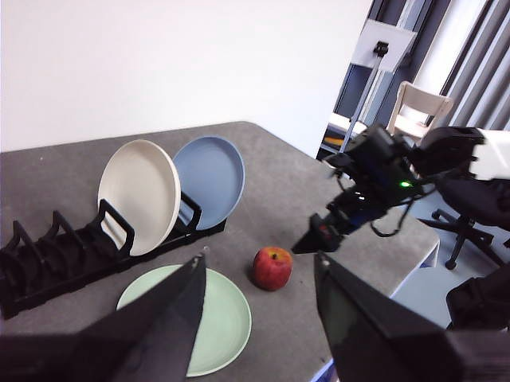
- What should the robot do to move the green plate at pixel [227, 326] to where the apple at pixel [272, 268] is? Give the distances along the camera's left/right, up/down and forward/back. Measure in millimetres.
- right: 73 millimeters, up: 78 millimeters and forward: 60 millimeters
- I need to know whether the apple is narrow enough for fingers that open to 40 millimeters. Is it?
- no
